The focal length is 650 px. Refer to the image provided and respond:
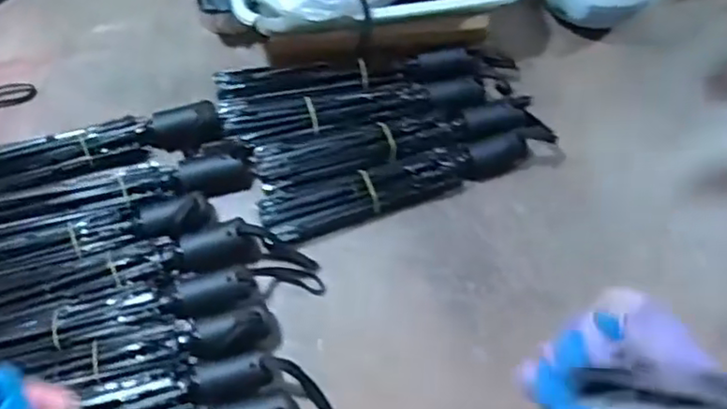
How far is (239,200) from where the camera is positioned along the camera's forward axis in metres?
0.628

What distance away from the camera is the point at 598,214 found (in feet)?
2.199

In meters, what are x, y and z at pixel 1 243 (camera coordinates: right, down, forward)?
(-0.331, 0.036, 0.578)

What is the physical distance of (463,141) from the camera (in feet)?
2.132

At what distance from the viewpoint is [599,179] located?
68.2 centimetres

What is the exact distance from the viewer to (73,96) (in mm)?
662

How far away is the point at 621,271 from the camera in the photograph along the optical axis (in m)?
0.660

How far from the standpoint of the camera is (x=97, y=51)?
683mm

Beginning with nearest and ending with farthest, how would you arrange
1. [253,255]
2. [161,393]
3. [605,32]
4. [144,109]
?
[161,393] → [253,255] → [144,109] → [605,32]

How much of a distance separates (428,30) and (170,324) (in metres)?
0.389

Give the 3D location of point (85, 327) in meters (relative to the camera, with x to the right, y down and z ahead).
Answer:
(-0.238, 0.104, 0.552)

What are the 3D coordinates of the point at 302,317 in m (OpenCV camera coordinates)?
(-0.058, 0.104, 0.607)

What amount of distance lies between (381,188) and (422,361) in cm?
16.5

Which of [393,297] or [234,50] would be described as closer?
[393,297]

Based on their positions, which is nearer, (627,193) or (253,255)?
(253,255)

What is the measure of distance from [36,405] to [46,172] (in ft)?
0.853

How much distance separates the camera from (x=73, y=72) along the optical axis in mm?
670

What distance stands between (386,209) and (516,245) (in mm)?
134

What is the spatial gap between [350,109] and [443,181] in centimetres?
11.8

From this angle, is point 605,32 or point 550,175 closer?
point 550,175

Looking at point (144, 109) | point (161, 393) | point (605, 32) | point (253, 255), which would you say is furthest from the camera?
point (605, 32)

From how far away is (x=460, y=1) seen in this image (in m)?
0.639

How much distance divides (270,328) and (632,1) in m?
0.492
